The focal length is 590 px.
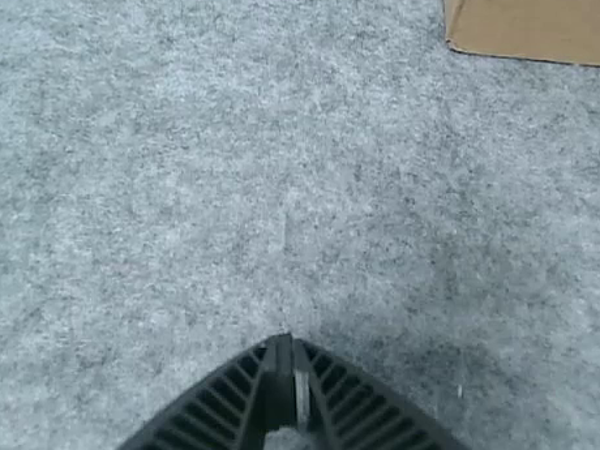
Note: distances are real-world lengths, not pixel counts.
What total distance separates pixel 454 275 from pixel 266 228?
0.060 metres

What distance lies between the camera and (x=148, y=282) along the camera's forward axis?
175mm

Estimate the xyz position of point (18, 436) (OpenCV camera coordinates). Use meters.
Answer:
(-0.072, 0.055, 0.154)

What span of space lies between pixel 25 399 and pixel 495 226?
147 millimetres

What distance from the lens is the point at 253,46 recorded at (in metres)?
0.220

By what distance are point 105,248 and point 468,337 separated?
11.2 cm

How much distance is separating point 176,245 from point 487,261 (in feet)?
0.318

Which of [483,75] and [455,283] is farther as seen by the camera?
[483,75]

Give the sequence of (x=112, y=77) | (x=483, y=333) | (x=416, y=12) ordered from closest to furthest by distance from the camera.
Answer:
1. (x=483, y=333)
2. (x=112, y=77)
3. (x=416, y=12)

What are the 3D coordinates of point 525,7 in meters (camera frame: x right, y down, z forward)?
(0.081, -0.078, 0.212)

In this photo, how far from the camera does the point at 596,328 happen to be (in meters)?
0.175

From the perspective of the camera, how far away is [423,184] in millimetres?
195

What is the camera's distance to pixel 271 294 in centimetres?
17.5

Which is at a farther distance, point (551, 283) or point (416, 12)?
point (416, 12)

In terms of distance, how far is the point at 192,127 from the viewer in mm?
201

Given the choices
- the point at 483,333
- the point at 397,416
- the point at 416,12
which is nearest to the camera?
the point at 397,416

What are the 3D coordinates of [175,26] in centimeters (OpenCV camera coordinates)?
(-4.5, -7.2, 22.1)

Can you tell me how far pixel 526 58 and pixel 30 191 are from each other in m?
0.182

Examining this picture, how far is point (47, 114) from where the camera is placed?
20.0 cm

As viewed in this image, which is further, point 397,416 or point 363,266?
point 363,266

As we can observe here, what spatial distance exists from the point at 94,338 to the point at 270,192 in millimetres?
68

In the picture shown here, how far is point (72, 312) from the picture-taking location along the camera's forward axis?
0.170 metres

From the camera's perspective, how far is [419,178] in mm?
196
